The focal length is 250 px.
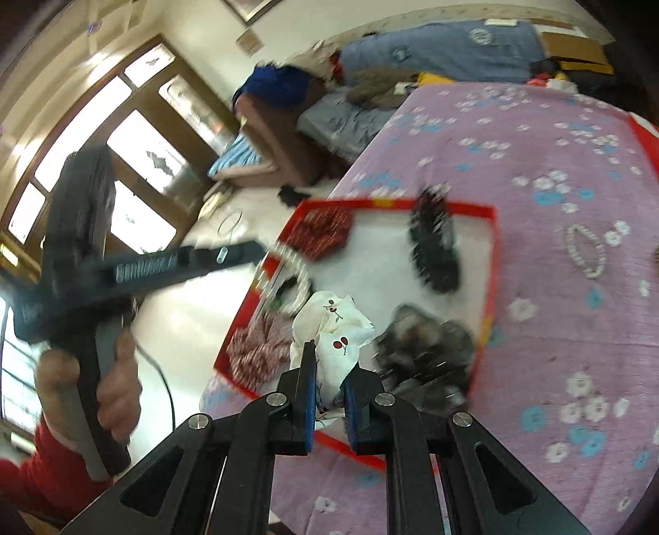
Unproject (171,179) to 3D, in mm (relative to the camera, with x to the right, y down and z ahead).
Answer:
(-2031, -1383, 2687)

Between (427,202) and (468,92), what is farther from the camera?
(468,92)

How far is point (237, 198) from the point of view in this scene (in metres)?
2.653

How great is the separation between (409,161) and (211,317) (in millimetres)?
1781

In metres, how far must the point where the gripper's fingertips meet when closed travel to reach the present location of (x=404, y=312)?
0.095

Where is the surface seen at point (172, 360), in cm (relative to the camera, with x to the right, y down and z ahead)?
(-128.6, 64.2, 177.3)

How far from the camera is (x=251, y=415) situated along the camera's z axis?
69 mm

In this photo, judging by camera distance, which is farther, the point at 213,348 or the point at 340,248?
the point at 213,348

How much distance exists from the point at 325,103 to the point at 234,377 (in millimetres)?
1817

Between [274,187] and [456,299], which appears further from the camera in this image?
[274,187]

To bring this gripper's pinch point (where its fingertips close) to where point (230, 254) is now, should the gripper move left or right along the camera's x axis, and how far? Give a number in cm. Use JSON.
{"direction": "left", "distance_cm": 6.2}

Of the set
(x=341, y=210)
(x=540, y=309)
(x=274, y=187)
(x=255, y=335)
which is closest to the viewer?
(x=540, y=309)

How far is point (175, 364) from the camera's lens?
5.679ft

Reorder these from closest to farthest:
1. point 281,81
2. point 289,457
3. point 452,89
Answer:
point 289,457 < point 452,89 < point 281,81

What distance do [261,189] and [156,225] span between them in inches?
62.74

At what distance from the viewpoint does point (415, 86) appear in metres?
1.094

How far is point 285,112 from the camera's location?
143.7cm

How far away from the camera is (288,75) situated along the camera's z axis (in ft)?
4.172

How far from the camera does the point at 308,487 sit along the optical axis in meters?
0.185

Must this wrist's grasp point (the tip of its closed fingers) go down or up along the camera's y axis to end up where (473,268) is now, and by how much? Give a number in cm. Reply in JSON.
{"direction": "up", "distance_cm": 5.1}

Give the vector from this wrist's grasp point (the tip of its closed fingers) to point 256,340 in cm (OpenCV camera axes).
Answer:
(-7.6, 2.6, 13.4)

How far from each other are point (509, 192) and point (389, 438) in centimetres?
32.2

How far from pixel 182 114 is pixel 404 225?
368.7cm

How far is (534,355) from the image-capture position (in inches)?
6.16

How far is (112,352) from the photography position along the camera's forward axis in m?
0.107

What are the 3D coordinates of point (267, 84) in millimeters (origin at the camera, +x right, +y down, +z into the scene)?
(-380, -1291, 1234)

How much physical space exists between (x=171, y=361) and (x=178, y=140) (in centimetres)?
273.7
